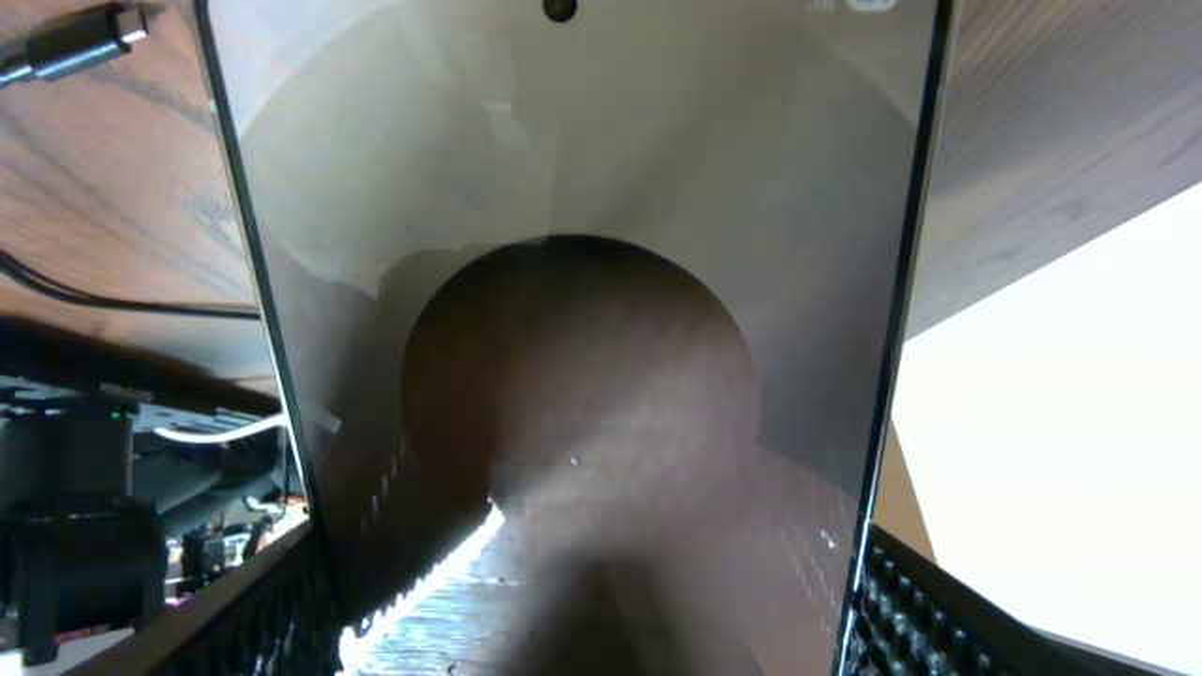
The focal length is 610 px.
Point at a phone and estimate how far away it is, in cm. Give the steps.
Position in the image: (577, 194)
Opposite edges: (269, 337), (900, 337)
Span in pixels = 900 - 269 = 631 px
Physical span ≈ 8.8 cm
Distance from the camera = focal length × physical span / span in pixels = 610 × 8.8 / 631 = 8.5 cm
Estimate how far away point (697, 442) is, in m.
0.090
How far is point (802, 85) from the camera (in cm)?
7.8
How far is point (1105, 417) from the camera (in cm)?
53.9
